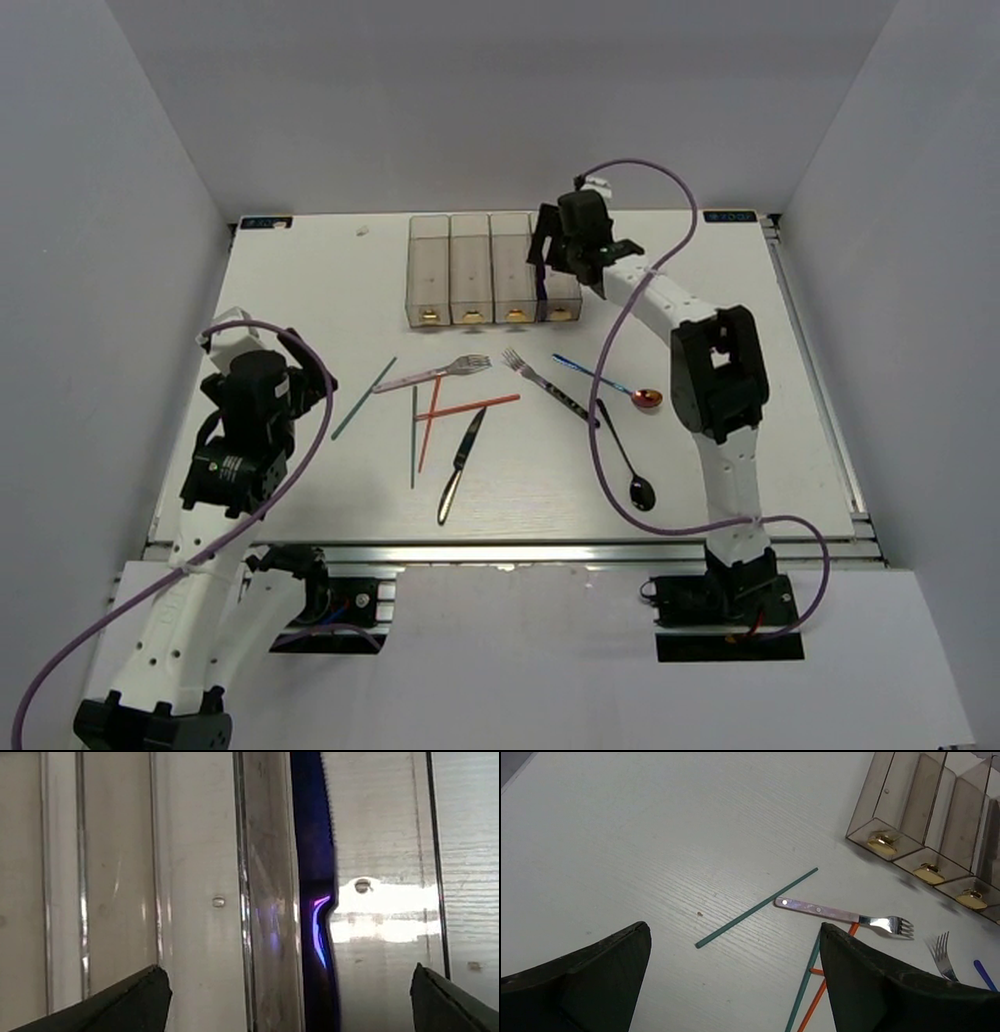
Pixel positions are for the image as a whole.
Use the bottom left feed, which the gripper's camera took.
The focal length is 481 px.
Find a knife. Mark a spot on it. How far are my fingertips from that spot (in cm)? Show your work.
Where the fingertips would meet: pixel (289, 979), depth ≈ 14.9 cm
Knife: pixel (317, 918), depth ≈ 24.7 cm
Ahead = object depth - fingertip depth = 24.7 - 14.9 = 9.8 cm
Right of the fingertips ≈ 1.0 cm
Down from the fingertips ≈ -2.0 cm
Distance = sqrt(ahead^2 + right^2 + down^2) = sqrt(9.8^2 + 1.0^2 + (-2.0)^2) = 10.1 cm
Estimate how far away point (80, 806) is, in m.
0.220
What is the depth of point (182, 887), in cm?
27.1
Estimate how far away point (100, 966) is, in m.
0.226
